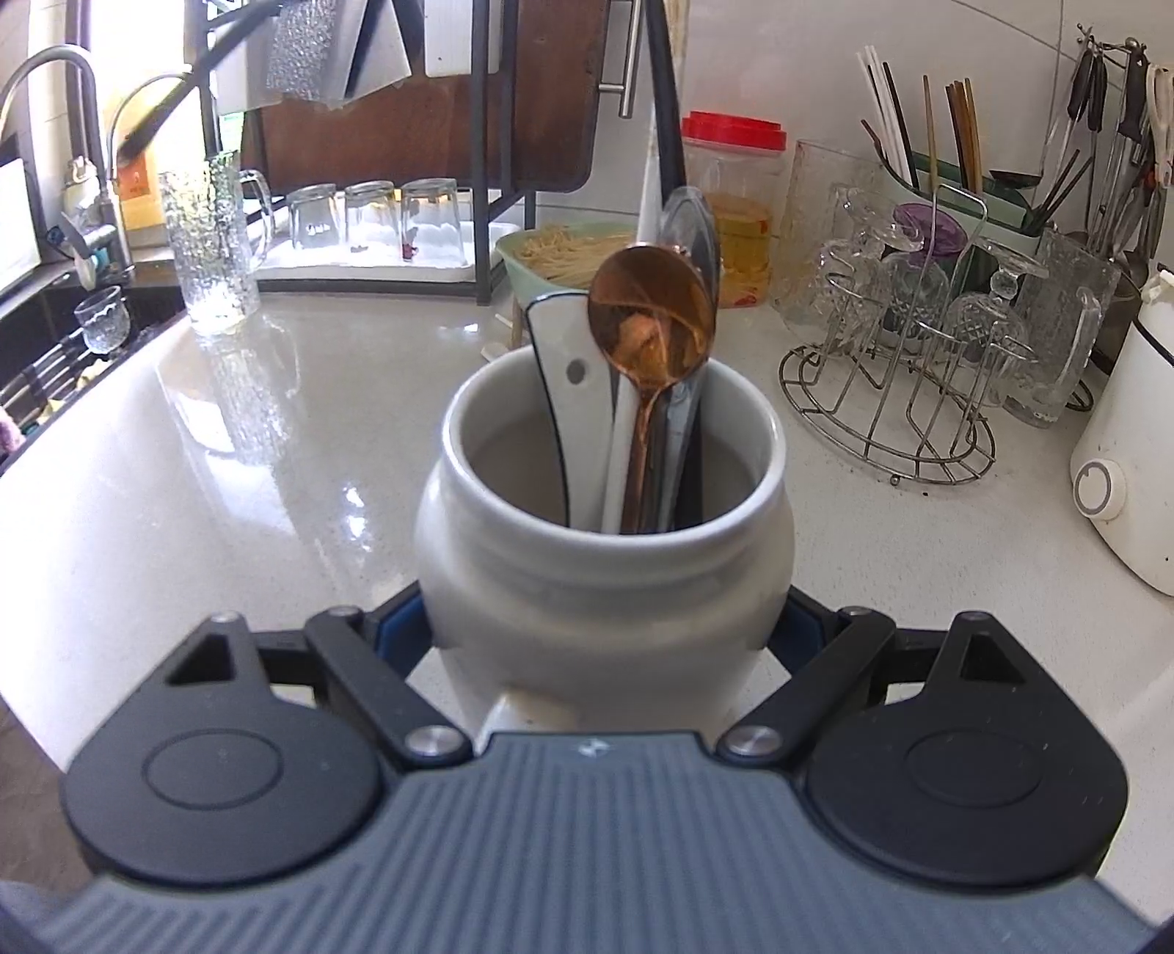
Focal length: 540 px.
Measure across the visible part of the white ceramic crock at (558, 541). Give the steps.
Physical span ≈ 7.2 cm
Opposite edges: (414, 542), (795, 541)
Apparent span = √((795 - 414)² + (542 - 541)²) = 381 px
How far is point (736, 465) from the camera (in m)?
0.111
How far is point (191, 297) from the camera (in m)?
0.390
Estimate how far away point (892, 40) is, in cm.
35.2
